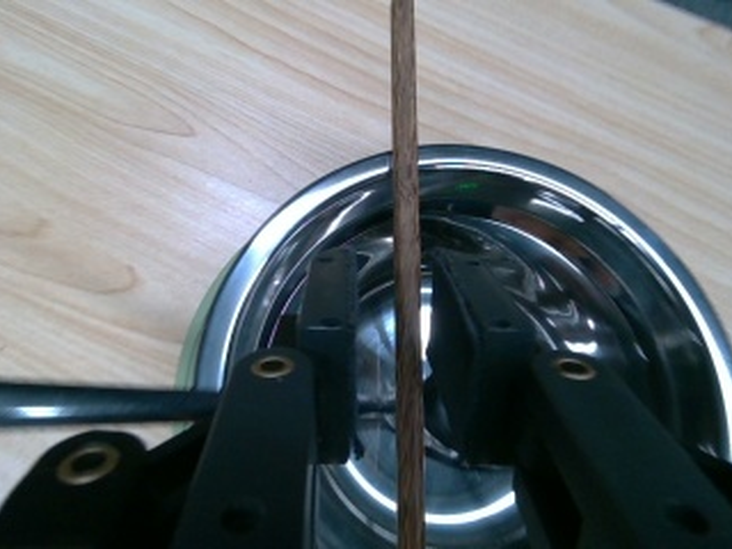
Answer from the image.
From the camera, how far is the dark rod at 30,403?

0.09 m

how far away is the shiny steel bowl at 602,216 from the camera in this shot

0.14 m

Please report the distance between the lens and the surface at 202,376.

0.11 m

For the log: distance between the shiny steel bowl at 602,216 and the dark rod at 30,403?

0.15 m

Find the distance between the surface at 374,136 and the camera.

0.21 m

